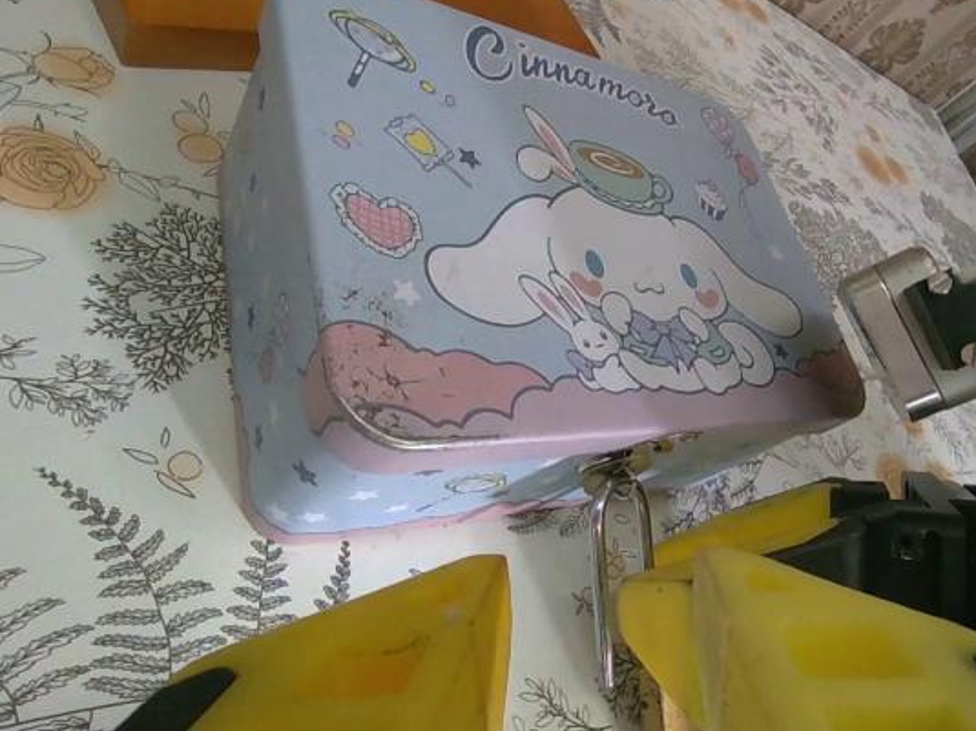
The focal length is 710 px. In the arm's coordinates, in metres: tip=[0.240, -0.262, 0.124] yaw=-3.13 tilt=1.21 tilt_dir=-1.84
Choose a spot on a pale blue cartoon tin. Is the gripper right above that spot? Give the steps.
Pale blue cartoon tin: pixel (531, 236)
Where the gripper would land: (322, 710)
Error right in the image ≈ 0.003 m
Error up in the image ≈ 0.093 m
Image right, in the arm's axes = (cos(yaw), sin(yaw)) = (cos(-3.13), sin(-3.13)) = (-1.000, -0.012)
Image up, in the arm's axes = (-sin(yaw), cos(yaw)) = (0.012, -1.000)
Move = error right × image right + error up × image up = 0.003 × (-1.000, -0.012) + 0.093 × (0.012, -1.000) = (-0.002, -0.093) m
Target = tip + move = (0.240, -0.262) + (-0.002, -0.093) = (0.238, -0.355) m
Length of the move = √((-0.002)² + (-0.093)²) = 0.093 m
Lined up (within 0.02 m)? 0.093 ≥ 0.02, so no
